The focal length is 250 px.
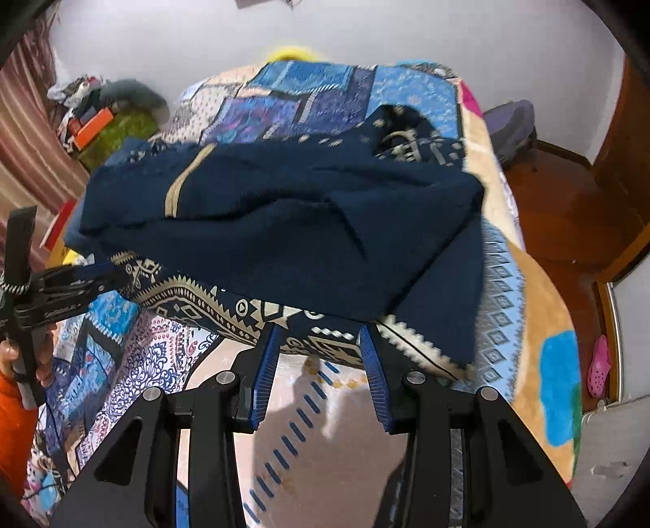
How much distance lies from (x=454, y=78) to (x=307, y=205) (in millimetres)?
604

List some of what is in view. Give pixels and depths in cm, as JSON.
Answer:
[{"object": "purple bag", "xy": [509, 126], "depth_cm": 76.3}]

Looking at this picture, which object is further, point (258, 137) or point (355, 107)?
point (355, 107)

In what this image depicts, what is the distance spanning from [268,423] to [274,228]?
0.385ft

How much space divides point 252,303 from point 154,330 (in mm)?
163

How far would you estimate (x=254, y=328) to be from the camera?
158 mm

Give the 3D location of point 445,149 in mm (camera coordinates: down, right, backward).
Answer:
(-108, 115, -186)

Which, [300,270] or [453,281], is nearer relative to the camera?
[453,281]

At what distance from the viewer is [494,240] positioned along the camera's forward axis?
18.9 centimetres

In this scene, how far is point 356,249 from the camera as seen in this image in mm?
135

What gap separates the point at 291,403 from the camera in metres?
0.135

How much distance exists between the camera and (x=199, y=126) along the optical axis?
0.442 m

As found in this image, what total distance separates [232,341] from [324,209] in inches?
5.01

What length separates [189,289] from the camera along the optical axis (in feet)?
0.621

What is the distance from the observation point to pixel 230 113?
1.469 ft

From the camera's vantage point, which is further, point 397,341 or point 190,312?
point 190,312

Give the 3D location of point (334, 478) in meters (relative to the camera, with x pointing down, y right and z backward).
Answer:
(0.110, 0.009, -0.097)

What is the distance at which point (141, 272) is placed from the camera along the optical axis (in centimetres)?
21.6
